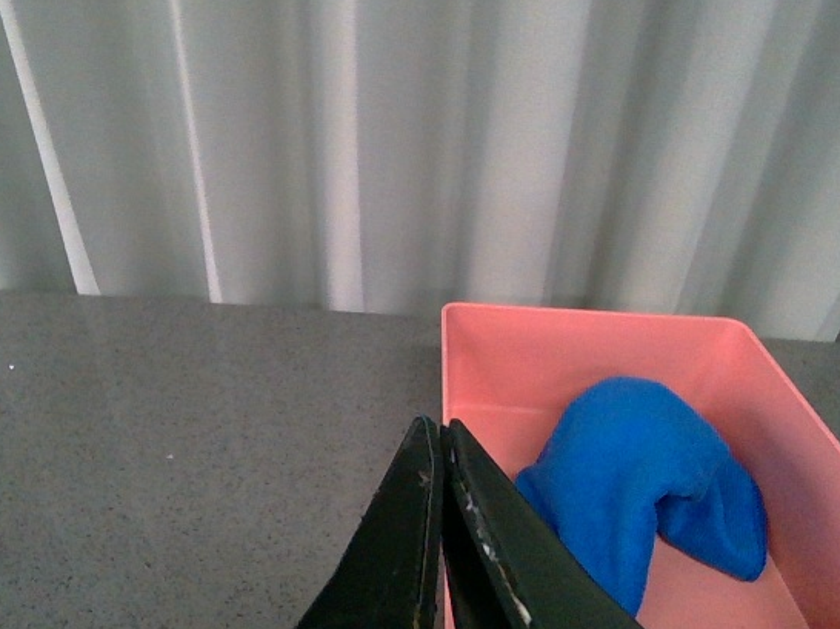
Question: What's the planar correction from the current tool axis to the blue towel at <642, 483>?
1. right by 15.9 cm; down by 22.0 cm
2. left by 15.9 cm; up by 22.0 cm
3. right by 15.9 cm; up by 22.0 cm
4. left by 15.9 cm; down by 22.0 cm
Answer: 1. right by 15.9 cm; down by 22.0 cm

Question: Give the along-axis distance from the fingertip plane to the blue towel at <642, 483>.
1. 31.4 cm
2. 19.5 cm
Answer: 2. 19.5 cm

